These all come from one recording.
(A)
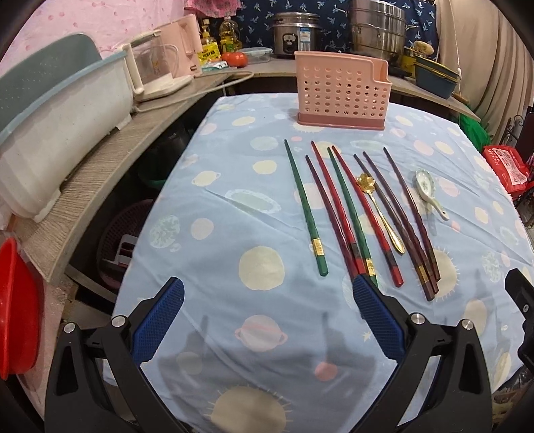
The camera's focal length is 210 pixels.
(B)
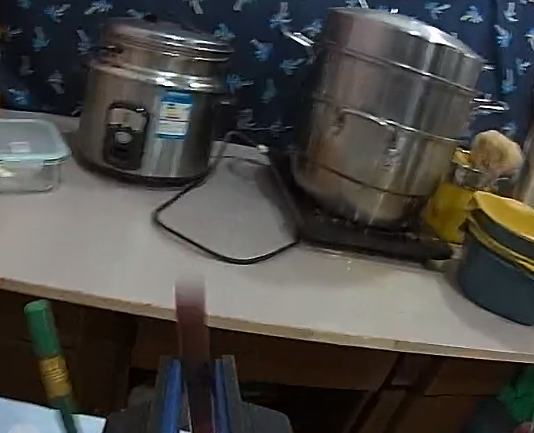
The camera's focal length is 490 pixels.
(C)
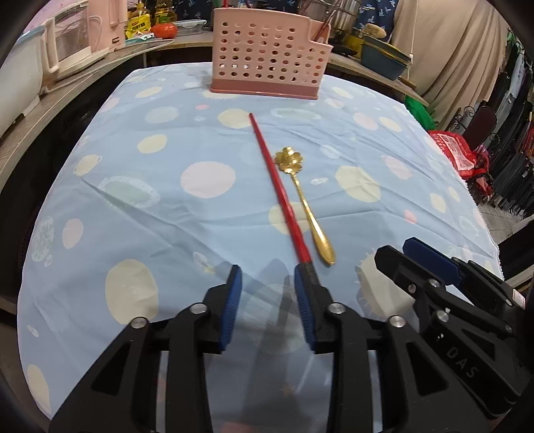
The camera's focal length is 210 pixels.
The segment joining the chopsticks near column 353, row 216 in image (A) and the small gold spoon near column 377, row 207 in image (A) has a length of 0.041 meters.
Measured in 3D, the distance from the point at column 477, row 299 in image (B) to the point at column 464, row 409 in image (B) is 0.290 meters.
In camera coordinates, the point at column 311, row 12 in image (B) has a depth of 0.967 meters.
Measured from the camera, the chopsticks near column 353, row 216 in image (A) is 0.226 meters away.
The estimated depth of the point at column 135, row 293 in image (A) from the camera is 0.189 meters.
